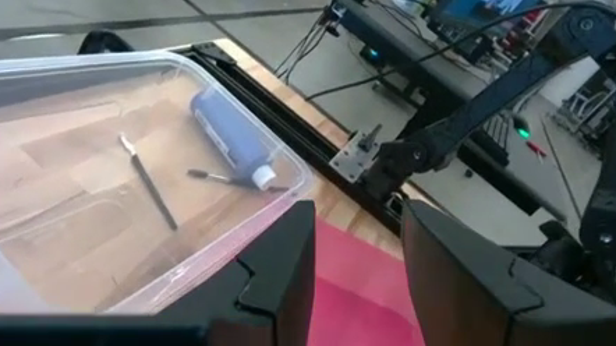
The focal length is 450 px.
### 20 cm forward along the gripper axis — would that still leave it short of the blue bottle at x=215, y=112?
yes

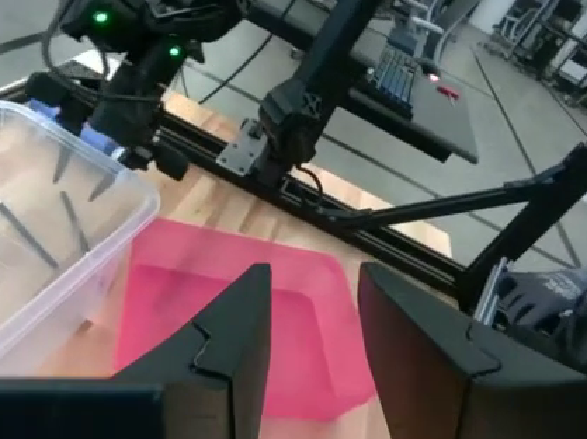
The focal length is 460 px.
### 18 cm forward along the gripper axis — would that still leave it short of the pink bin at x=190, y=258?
yes

